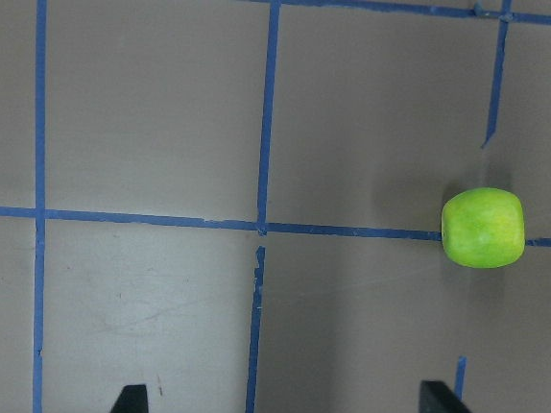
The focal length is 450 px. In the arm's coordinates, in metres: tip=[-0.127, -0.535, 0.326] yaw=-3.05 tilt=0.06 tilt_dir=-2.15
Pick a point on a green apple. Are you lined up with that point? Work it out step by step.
Green apple: at (484, 228)
Going straight down, the gripper lands at: (249, 263)
Gap right in the image ≈ 0.229 m
Gap up in the image ≈ 0.038 m
Image right, in the arm's axes = (cos(yaw), sin(yaw)) = (cos(-3.05), sin(-3.05)) = (-0.996, -0.091)
Image up, in the arm's axes = (-sin(yaw), cos(yaw)) = (0.091, -0.996)
Move = gap right * image right + gap up * image up = 0.229 * (-0.996, -0.091) + 0.038 * (0.091, -0.996) = (-0.225, -0.059) m
Target = tip + move = (-0.127, -0.535) + (-0.225, -0.059) = (-0.352, -0.594) m
Distance to move = sqrt((-0.225)^2 + (-0.059)^2) = 0.233 m
Lined up (within 0.02 m)? 0.233 >= 0.02, so no
